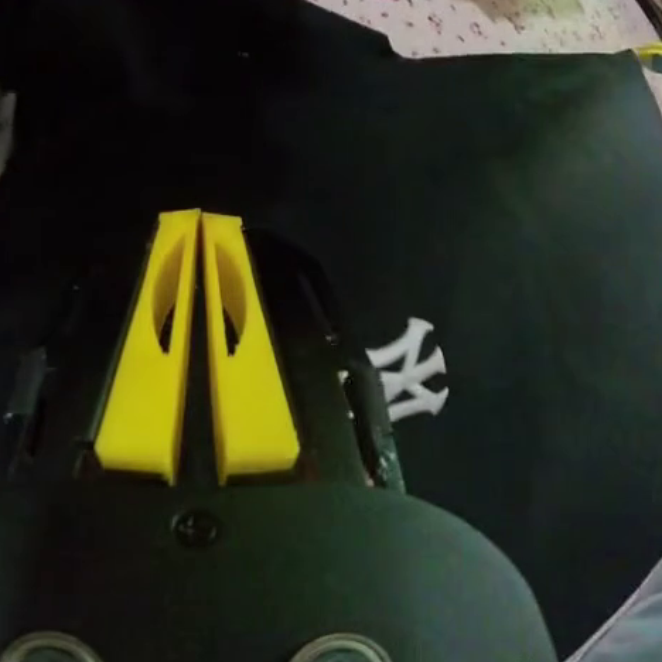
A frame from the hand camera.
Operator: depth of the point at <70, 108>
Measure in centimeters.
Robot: 12.0
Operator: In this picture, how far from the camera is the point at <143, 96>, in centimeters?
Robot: 13.4
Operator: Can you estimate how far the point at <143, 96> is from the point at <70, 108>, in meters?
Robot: 0.033
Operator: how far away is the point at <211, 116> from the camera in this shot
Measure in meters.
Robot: 0.160
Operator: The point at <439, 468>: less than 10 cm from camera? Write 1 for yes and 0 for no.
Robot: 0
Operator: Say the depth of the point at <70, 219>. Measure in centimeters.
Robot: 14.0
